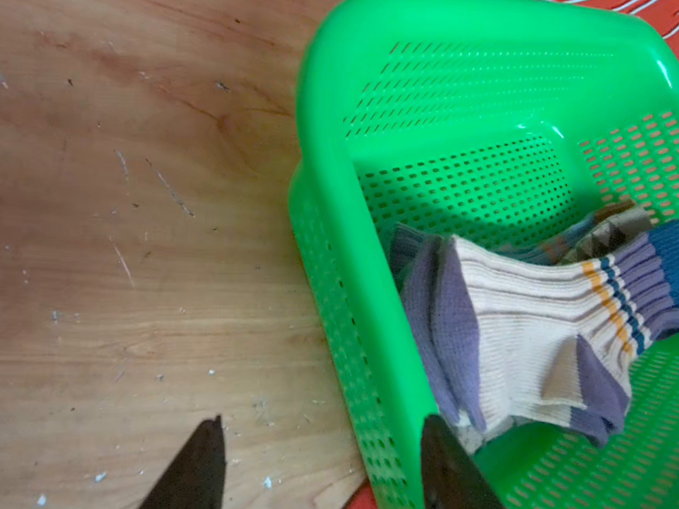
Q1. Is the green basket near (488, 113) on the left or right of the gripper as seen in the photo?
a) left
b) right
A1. b

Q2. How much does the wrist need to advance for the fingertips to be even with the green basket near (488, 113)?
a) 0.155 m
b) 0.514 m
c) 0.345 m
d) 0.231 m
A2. d

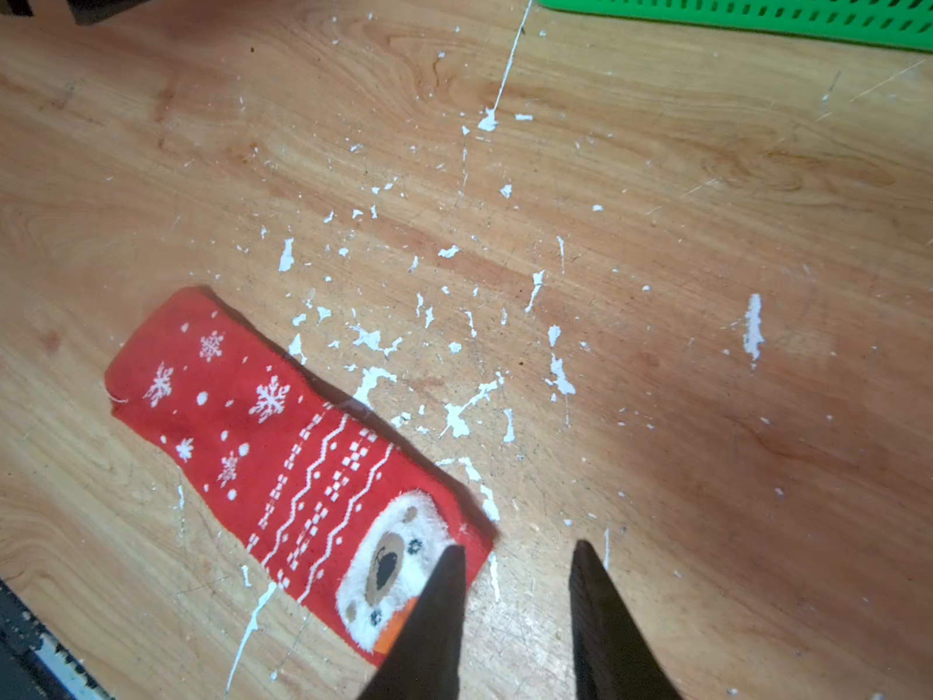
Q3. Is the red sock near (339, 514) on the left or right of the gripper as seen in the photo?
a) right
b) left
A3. b

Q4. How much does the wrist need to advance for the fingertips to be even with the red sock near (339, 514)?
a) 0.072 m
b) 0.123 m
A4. a

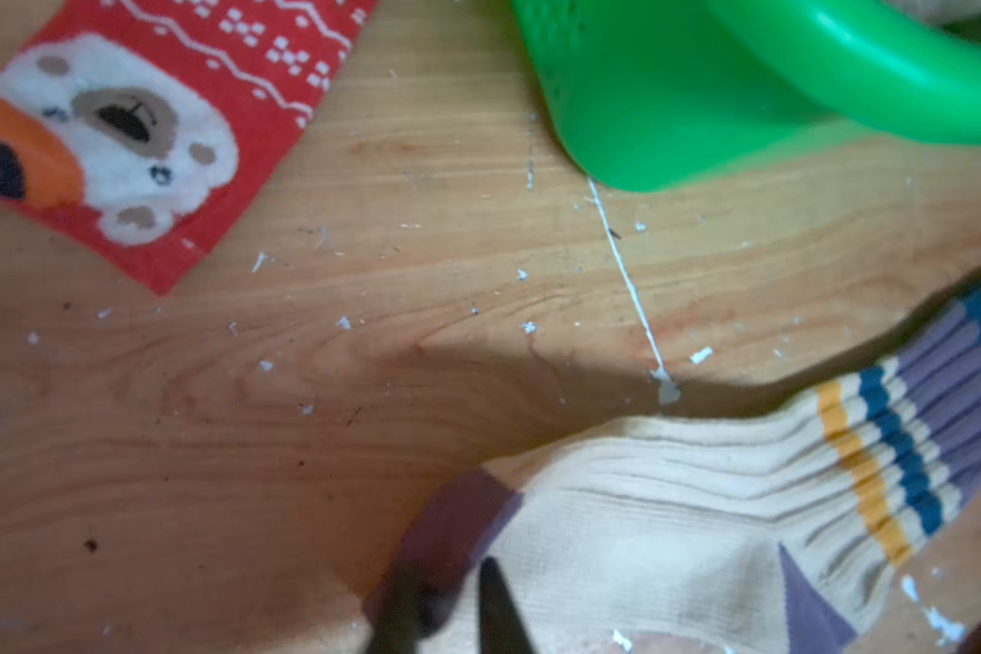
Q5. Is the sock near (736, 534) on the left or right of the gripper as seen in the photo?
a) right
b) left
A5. a

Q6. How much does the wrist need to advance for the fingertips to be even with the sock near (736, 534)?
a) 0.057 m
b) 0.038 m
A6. b

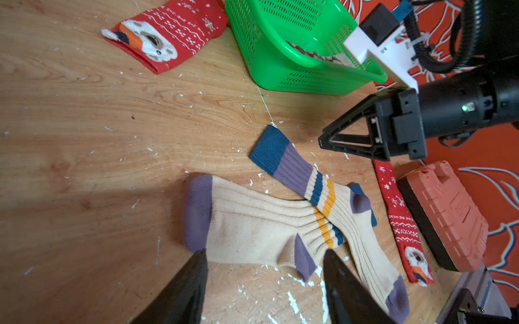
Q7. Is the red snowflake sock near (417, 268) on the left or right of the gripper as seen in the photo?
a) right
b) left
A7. a

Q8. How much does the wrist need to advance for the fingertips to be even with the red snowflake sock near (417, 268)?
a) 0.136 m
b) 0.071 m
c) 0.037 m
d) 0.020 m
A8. a

